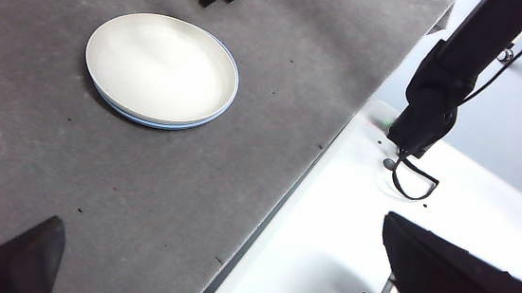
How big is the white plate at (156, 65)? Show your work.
Actual size ≈ 20.5 cm
Edges: (87, 45), (235, 94)
Apparent size = √((235 − 87)² + (94 − 45)²) = 156 px
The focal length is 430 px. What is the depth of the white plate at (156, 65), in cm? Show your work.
Distance from the camera = focal length × actual size ÷ apparent size = 430 × 20.5 ÷ 156 = 56.5 cm
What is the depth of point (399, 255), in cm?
11.0
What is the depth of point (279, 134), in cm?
59.2
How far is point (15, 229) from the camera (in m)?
0.438
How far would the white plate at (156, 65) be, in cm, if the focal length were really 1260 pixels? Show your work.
Distance from the camera = focal length × actual size ÷ apparent size = 1260 × 20.5 ÷ 156 = 165.6 cm
